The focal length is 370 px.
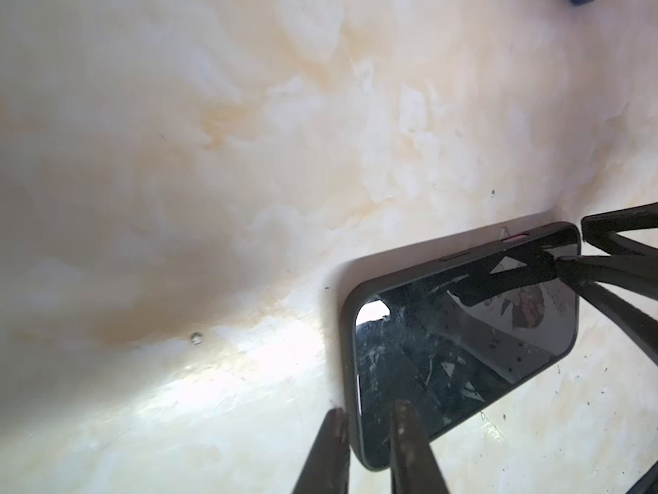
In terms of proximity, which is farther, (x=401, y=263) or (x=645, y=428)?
(x=645, y=428)

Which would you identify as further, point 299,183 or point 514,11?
point 514,11

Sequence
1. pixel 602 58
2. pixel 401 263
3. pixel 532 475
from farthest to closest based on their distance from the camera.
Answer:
pixel 532 475, pixel 602 58, pixel 401 263

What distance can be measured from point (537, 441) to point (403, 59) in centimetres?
22.0

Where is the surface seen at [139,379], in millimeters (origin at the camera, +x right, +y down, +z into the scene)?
(-56, 36, 121)

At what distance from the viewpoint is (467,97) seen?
6.06 inches

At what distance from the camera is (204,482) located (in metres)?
0.14

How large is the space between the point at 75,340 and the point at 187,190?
0.05 metres

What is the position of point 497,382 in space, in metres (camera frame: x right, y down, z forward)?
(0.084, 0.062, 0.182)

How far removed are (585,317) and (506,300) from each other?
3.70 inches

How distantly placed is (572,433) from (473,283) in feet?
0.53

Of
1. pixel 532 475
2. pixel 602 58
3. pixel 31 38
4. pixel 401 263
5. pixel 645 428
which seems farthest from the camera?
pixel 645 428

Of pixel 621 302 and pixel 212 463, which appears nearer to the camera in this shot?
pixel 212 463

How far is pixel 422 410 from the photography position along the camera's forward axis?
0.16 metres

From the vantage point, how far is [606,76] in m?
0.19

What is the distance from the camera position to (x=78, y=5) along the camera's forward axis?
97 millimetres

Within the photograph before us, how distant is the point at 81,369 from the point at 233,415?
0.156 feet

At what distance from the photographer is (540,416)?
0.22m

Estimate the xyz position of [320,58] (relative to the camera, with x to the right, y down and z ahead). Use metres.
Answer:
(-0.002, -0.060, 0.125)

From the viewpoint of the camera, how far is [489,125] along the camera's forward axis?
0.533ft

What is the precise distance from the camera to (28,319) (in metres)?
0.11

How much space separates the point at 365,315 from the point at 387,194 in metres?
0.04

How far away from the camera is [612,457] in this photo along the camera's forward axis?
27.1 centimetres
